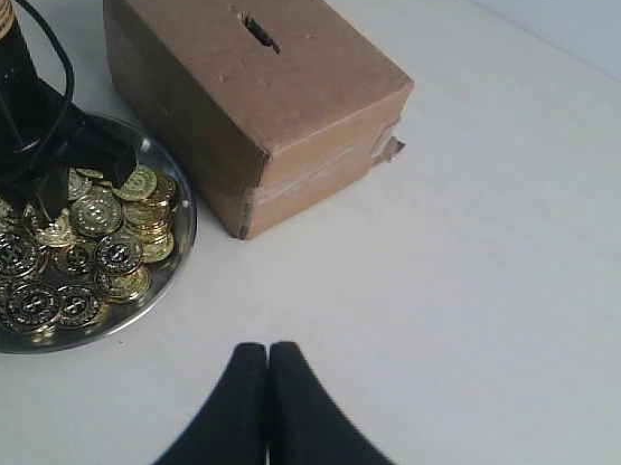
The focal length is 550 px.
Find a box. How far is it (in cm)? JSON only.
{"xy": [254, 85], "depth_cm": 35.5}
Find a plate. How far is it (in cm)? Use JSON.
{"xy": [180, 242], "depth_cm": 39.2}
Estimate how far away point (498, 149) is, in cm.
50.9
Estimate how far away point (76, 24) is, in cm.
51.6
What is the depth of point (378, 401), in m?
0.36
